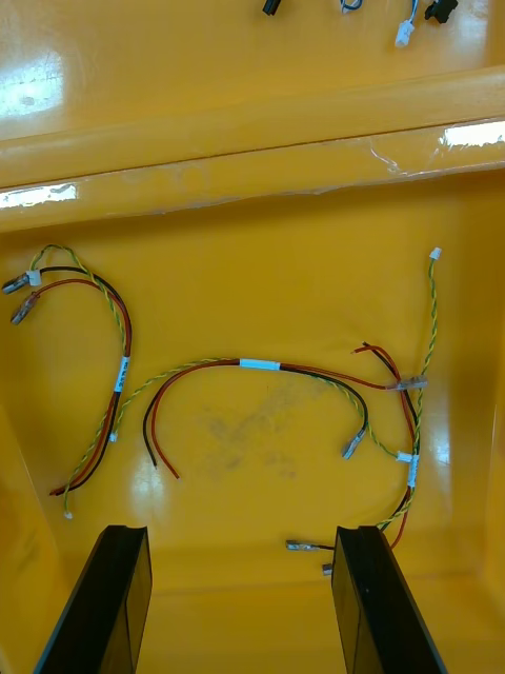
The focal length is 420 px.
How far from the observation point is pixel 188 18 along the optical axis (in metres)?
0.183

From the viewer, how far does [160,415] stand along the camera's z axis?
0.255m

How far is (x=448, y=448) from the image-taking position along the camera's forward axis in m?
0.257

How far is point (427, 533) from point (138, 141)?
29.3cm

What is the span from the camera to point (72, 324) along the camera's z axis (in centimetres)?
23.6

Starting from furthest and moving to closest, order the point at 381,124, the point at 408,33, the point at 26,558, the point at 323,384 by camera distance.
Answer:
the point at 26,558 → the point at 323,384 → the point at 408,33 → the point at 381,124

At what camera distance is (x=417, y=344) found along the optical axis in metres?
0.234

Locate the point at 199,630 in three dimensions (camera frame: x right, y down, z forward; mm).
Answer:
(-31, 203, 284)

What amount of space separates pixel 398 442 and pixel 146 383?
0.158 metres

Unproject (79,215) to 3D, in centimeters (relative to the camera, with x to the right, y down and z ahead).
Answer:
(-6.1, -4.5, 15.3)

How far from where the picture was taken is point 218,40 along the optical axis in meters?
0.186

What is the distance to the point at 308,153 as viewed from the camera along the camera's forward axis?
14.3 cm

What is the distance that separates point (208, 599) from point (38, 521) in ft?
0.440

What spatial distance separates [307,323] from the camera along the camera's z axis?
0.231 meters

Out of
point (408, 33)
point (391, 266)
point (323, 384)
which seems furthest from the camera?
point (323, 384)

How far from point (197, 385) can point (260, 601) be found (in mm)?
172

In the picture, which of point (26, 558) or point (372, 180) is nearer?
point (372, 180)

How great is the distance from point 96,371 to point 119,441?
0.050m

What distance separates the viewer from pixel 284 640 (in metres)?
0.270

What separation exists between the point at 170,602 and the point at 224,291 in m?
0.238

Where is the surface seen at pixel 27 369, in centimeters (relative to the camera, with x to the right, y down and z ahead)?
(-12.9, 1.9, 24.7)

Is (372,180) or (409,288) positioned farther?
(409,288)
